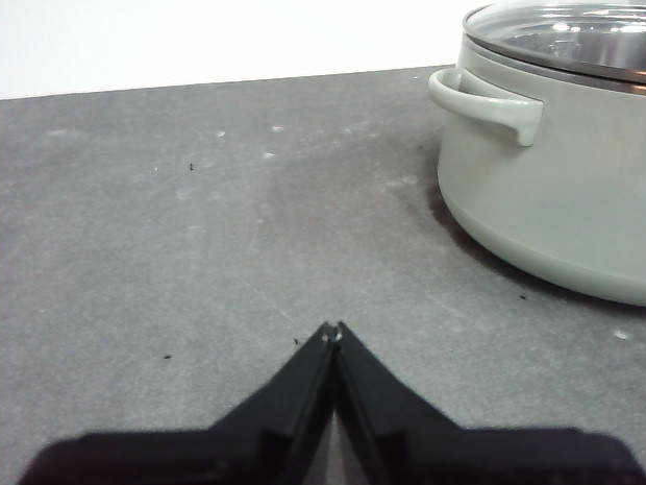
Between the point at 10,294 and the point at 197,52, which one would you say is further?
the point at 197,52

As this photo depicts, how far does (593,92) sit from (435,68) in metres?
0.55

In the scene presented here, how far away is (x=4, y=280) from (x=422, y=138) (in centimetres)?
39.6

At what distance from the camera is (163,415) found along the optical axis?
23.4 cm

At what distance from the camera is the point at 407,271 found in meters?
0.32

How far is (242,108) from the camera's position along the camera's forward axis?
0.60 metres

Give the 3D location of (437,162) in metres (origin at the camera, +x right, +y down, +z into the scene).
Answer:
(0.112, -0.079, 0.461)

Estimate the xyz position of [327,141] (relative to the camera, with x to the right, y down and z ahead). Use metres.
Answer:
(0.005, -0.109, 0.511)

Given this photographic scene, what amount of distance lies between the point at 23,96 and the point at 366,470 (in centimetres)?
75.0

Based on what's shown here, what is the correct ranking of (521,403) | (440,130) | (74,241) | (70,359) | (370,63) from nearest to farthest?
1. (521,403)
2. (70,359)
3. (74,241)
4. (440,130)
5. (370,63)

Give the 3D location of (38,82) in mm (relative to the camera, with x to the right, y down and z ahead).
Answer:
(-385, -216, 651)

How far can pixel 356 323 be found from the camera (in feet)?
0.93

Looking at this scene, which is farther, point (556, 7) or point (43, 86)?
point (43, 86)

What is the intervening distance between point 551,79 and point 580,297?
139 millimetres

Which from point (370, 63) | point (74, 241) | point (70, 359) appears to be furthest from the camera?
point (370, 63)

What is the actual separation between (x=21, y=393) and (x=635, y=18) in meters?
0.50

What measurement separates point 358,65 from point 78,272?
0.56m

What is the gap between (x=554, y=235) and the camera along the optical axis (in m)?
0.26

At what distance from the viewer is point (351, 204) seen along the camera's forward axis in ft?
1.30

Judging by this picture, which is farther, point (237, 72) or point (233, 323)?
point (237, 72)

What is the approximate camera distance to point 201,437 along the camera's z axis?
57mm

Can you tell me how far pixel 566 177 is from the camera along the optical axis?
24.5 centimetres

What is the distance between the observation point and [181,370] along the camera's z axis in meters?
0.26
